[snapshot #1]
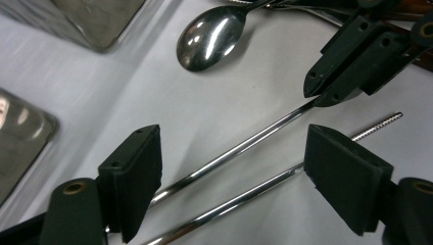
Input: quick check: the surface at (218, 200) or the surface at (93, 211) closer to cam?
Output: That's the surface at (93, 211).
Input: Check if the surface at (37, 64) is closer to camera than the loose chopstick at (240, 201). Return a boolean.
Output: False
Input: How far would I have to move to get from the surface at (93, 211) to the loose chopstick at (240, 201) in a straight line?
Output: Roughly 79 millimetres.
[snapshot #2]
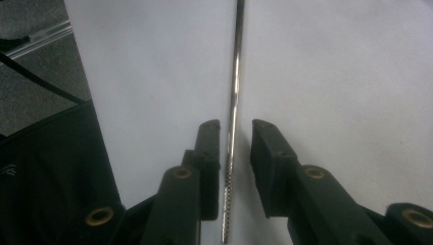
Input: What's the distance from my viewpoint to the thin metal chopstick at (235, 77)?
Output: About 134 millimetres.
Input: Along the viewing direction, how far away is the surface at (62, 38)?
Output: The surface at (62, 38) sits about 1008 millimetres away.
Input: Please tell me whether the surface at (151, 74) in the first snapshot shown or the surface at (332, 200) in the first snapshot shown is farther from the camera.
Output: The farther one is the surface at (151, 74) in the first snapshot shown.
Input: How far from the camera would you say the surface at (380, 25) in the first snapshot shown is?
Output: About 83 millimetres.
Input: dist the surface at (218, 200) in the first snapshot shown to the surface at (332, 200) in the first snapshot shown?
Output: That's roughly 58 millimetres.
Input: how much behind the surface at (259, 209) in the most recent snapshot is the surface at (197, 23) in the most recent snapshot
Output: Depth difference is 42 millimetres.
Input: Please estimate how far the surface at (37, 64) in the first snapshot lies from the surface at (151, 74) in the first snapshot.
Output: Around 83 millimetres.
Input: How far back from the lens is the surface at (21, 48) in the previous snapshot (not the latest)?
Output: Approximately 159 millimetres.
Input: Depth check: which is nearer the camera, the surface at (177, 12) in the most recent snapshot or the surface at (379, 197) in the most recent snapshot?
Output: The surface at (379, 197) in the most recent snapshot, it seems.
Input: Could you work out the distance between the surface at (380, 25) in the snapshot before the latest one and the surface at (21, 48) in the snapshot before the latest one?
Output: I'd say 217 millimetres.
